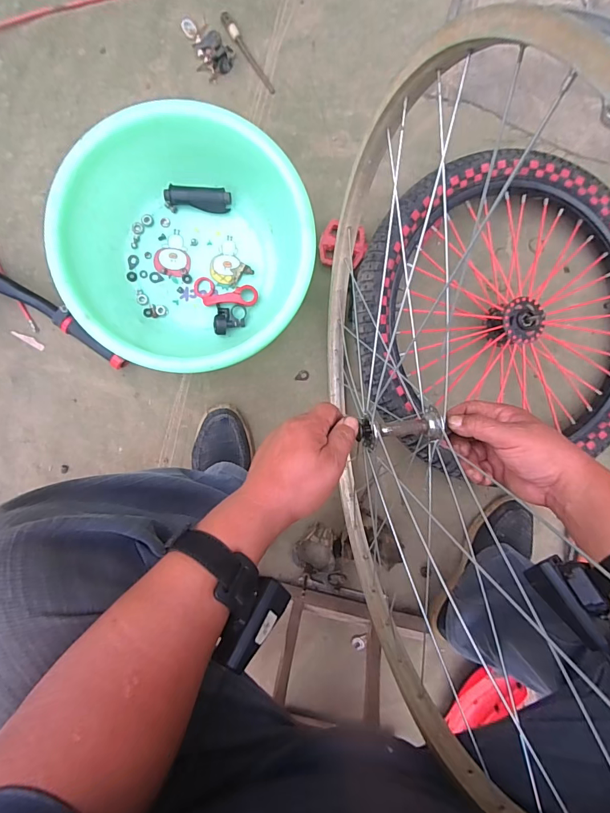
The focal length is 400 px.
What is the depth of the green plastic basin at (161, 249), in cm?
60.6
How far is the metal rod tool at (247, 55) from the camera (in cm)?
65.3
